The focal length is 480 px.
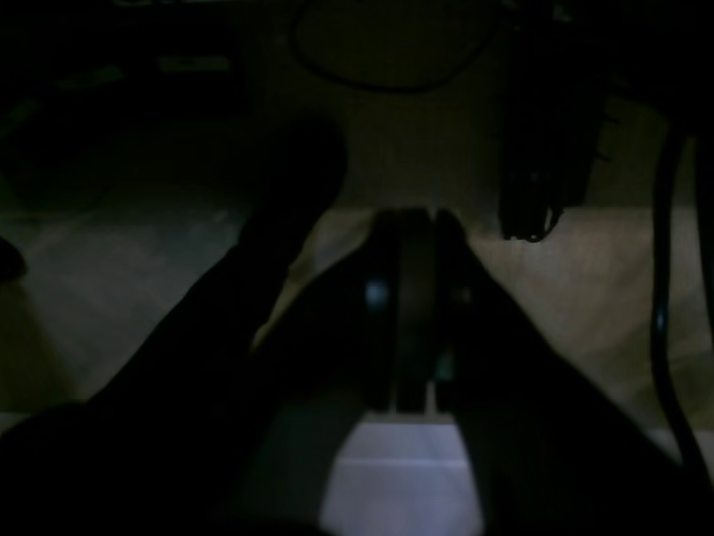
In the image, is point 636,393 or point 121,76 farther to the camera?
point 636,393

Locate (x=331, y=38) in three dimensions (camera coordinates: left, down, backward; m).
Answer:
(0.029, -0.277, -0.584)

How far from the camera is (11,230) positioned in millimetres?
832

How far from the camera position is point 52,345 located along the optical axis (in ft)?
3.235

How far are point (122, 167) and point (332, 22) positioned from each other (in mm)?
376

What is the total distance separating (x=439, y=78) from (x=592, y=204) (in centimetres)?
29.3

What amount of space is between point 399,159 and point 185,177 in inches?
12.36

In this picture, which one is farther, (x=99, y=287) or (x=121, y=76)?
(x=99, y=287)

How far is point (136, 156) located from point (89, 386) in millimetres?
574

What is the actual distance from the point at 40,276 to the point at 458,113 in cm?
75.7

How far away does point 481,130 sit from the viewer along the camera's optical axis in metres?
0.632

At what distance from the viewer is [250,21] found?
0.582 meters

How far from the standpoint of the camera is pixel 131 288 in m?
0.870

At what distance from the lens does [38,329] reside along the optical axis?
968mm

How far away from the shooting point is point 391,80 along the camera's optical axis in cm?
60.7

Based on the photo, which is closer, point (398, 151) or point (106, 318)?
point (398, 151)

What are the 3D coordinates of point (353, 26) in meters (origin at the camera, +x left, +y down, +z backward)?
(0.002, -0.287, -0.574)

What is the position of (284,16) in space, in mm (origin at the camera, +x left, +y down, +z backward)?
(83, -295, -573)

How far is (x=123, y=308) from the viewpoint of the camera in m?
0.902

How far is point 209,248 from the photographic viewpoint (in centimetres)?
79.9

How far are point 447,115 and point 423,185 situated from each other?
108 millimetres
